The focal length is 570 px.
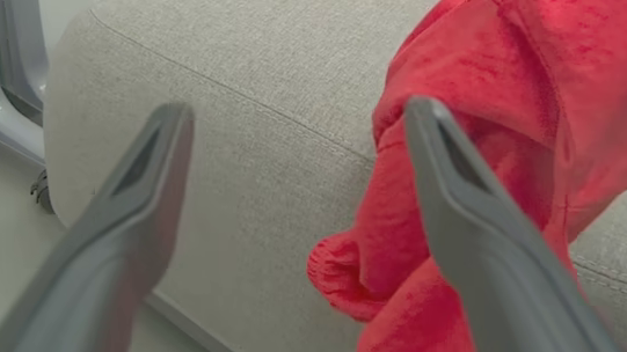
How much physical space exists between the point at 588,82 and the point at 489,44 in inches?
1.60

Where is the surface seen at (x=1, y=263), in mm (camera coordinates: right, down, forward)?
(-355, 99, 671)

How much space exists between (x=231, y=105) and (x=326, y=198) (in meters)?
0.10

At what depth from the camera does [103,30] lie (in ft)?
1.50

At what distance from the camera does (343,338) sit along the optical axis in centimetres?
40.3

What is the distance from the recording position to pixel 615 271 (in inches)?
12.48

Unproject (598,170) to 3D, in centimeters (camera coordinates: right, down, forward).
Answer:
(9.7, -0.2, 19.4)

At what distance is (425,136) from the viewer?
0.09 meters

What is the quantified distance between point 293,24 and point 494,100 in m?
0.26

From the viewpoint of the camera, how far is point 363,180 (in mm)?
359

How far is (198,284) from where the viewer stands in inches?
18.71

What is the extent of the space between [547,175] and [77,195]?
0.44 meters

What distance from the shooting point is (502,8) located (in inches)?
8.04

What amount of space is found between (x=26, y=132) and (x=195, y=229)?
420 millimetres

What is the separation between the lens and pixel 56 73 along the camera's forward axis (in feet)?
1.61

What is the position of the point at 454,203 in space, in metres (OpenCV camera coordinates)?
(0.018, 0.003, 0.073)

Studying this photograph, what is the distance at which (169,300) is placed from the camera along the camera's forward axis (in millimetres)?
523

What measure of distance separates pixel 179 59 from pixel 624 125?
318mm
